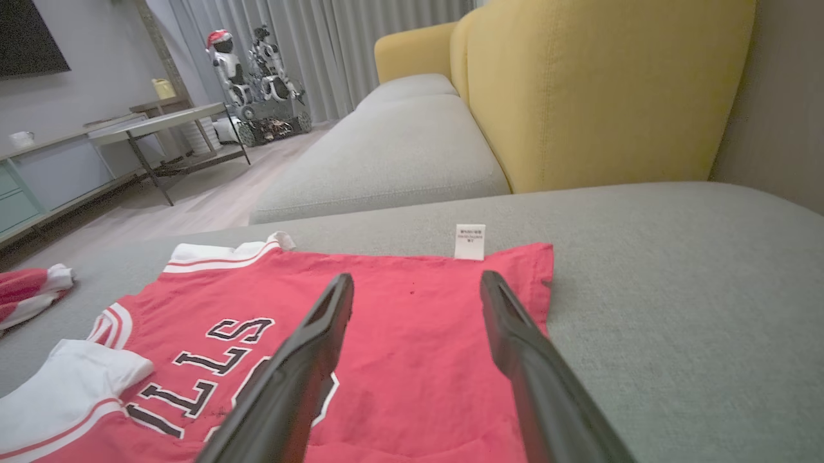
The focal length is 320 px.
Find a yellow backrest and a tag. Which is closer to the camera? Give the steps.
Yellow backrest: at (599, 84), depth: about 44.3 cm
Tag: at (470, 233), depth: about 28.4 cm
Comparison: 28.4 < 44.3
Closer: tag
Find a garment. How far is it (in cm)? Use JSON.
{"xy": [419, 404], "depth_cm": 19.3}
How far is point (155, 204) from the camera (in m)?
2.02
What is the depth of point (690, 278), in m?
0.25
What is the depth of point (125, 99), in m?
2.59
